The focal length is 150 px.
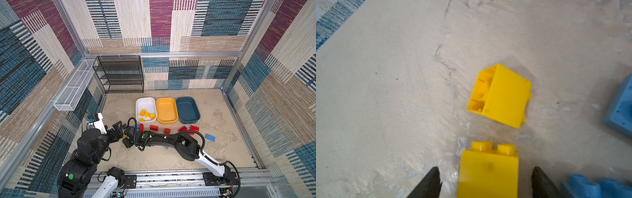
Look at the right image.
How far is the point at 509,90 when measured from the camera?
0.309 feet

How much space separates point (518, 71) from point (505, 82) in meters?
0.029

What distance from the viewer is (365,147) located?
150 millimetres

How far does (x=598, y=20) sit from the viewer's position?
0.345ft

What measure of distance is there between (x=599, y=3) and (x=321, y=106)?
0.296 meters

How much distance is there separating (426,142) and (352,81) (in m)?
0.120

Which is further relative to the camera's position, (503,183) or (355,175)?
(355,175)

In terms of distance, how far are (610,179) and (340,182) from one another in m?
0.219

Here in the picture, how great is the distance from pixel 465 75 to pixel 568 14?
98 mm

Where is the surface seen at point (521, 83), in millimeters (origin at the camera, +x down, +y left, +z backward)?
(-10, -32, -96)

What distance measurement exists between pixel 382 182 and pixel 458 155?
0.241 feet

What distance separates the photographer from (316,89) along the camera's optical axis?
195mm

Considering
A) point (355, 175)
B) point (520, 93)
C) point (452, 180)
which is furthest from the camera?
point (355, 175)

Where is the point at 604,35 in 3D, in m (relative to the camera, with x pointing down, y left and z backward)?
(-0.045, -0.099, -0.101)

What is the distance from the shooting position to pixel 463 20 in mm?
147

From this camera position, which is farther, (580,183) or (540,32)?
(540,32)

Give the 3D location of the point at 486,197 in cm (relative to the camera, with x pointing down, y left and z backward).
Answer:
(4.7, -0.7, -7.7)

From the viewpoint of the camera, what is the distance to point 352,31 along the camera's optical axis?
0.200 m

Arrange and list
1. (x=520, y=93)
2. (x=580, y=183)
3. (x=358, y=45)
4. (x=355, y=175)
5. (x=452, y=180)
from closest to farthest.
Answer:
(x=580, y=183)
(x=520, y=93)
(x=452, y=180)
(x=355, y=175)
(x=358, y=45)

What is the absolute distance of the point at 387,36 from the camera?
0.579 feet

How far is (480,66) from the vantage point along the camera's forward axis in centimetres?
12.9

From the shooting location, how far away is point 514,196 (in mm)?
72

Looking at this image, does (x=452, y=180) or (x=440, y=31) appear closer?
(x=452, y=180)
